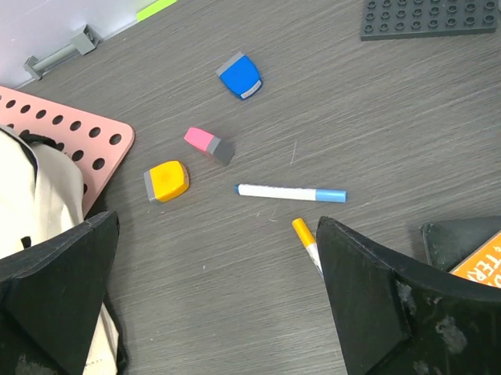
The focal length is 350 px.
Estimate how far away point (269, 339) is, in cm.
35.1
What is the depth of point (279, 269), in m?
0.37
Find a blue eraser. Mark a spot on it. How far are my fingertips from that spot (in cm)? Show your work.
Where the fingertips would meet: at (214, 223), depth ~ 14.9 cm
Blue eraser: at (239, 75), depth ~ 43.2 cm
Ahead = object depth - fingertip depth = 43.2 - 14.9 = 28.3 cm
Right of the fingertips ~ 2.5 cm
Down from the fingertips ~ -15.2 cm
Distance = sqrt(ahead**2 + right**2 + down**2) = sqrt(28.3**2 + 2.5**2 + (-15.2)**2) = 32.2 cm
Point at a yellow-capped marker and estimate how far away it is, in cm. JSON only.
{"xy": [305, 239], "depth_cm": 35.7}
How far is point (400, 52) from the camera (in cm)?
38.5
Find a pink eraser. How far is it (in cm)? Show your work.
Pixel: (209, 145)
Edges: (187, 131), (231, 157)
Size in the image = sqrt((231 - 187)**2 + (157 - 131)**2) = 51 px
Actual size ~ 6.1 cm
Distance = focal length * actual size / size in the image = 350 * 6.1 / 51 = 41.9 cm
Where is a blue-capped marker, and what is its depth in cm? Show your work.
Pixel: (291, 193)
Edges: (234, 189), (346, 196)
Size in the image = sqrt((346 - 234)**2 + (196 - 189)**2) = 112 px
Actual size ~ 12.3 cm
Distance = focal length * actual size / size in the image = 350 * 12.3 / 112 = 38.4 cm
